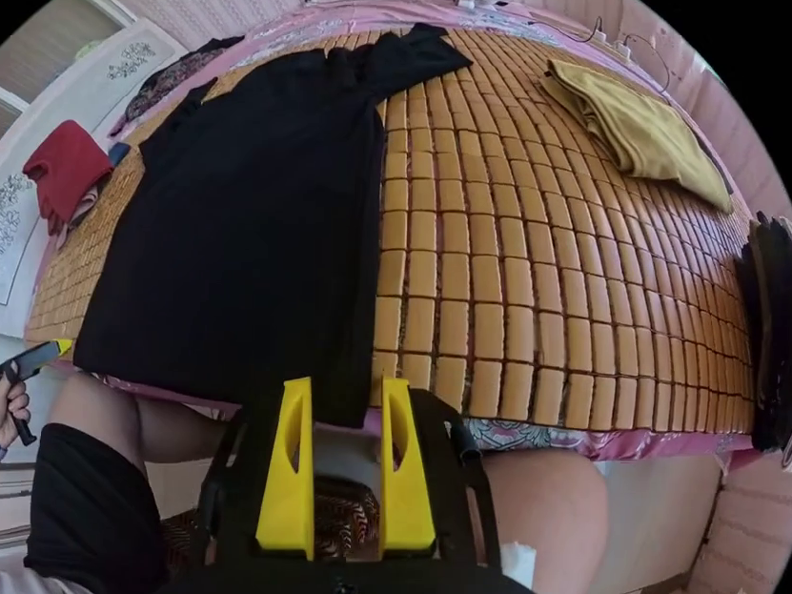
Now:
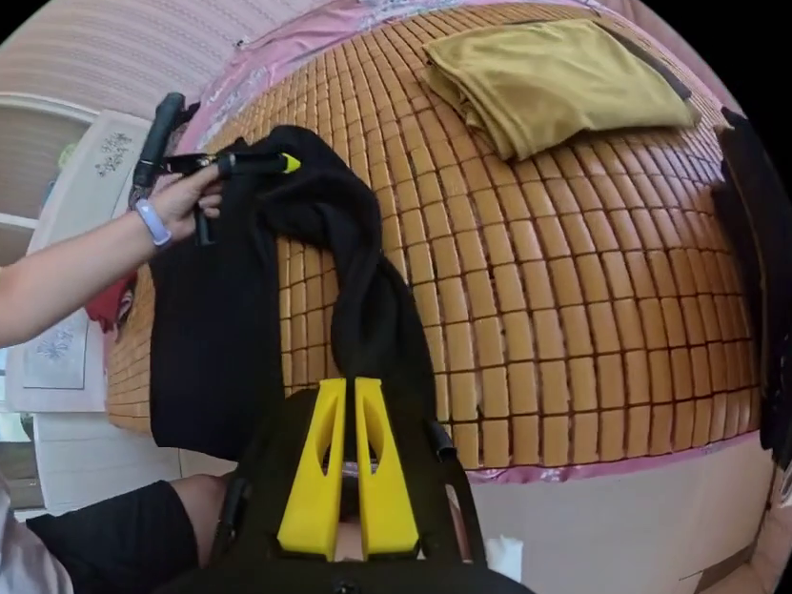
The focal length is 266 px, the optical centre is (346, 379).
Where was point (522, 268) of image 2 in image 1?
[637, 252]
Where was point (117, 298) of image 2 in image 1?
[79, 195]
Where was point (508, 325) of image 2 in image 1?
[631, 293]
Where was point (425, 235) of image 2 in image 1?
[559, 190]
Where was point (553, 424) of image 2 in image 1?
[660, 391]
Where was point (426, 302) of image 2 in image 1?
[566, 246]
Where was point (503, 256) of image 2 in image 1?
[624, 237]
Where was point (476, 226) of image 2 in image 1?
[601, 204]
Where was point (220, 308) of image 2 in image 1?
[250, 188]
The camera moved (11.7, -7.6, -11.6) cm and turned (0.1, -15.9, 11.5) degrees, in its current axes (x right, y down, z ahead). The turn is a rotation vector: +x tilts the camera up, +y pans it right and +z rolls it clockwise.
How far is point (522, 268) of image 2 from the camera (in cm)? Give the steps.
Match in image 1: (637, 252)
Lens distortion: too large to triangulate
Depth by eye ≈ 17.4 cm
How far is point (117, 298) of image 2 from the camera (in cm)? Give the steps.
Match in image 1: (79, 195)
Lens distortion: too large to triangulate
Depth by eye ≈ 65.6 cm
